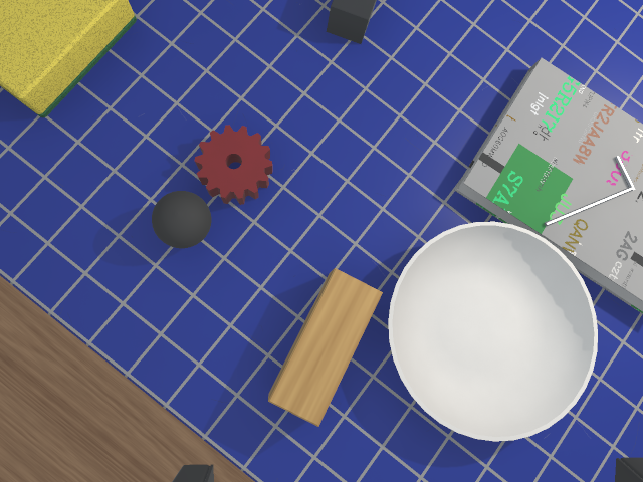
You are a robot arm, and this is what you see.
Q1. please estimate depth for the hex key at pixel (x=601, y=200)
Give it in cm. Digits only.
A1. 40.3

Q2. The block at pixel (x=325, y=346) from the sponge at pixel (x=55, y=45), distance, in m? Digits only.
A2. 0.293

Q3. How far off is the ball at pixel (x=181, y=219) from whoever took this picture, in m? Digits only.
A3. 0.354

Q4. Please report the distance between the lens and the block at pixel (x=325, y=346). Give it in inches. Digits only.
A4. 13.9

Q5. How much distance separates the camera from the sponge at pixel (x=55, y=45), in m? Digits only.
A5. 0.370

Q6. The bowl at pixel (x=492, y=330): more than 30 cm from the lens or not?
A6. yes

